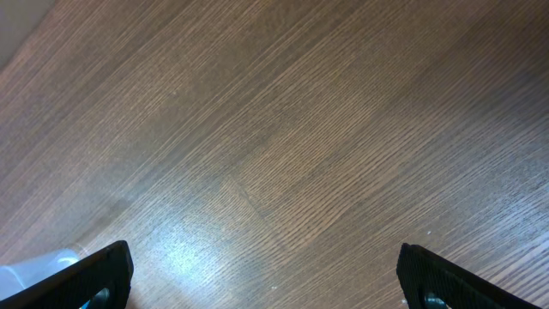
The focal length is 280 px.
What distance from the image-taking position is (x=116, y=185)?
0.31 m

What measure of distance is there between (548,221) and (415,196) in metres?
0.10

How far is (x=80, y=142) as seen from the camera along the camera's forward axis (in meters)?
0.32

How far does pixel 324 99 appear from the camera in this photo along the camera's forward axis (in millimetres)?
264

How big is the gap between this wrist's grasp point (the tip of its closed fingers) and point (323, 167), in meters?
0.18

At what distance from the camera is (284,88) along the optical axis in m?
0.27

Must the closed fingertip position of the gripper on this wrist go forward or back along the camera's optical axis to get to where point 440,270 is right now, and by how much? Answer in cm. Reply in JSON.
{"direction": "back", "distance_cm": 2.1}

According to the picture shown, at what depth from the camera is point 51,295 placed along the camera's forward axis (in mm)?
60

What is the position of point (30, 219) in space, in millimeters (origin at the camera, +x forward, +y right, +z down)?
(330, -290, 79)

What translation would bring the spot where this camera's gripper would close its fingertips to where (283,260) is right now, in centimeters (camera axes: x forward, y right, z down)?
(17.7, 1.1, 7.0)

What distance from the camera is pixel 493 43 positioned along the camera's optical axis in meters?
0.24

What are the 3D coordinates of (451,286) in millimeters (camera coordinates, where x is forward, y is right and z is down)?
(69, 45, 33)

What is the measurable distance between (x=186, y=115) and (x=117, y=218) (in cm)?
14.0

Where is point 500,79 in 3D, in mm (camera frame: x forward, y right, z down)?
(236, 196, -63)

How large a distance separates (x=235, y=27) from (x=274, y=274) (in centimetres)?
25.0

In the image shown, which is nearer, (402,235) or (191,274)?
(402,235)

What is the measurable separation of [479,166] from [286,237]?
0.18 meters

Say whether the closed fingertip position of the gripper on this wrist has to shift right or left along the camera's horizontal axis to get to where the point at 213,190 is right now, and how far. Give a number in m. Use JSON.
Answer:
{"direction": "left", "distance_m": 0.060}

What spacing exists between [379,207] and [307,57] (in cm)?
15.7

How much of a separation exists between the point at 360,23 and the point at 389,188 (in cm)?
15.5

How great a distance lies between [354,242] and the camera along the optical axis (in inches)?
10.20

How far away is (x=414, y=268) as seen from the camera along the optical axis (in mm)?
86

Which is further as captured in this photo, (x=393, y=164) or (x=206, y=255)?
(x=206, y=255)

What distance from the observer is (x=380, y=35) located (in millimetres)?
255

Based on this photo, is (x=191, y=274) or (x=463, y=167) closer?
(x=463, y=167)
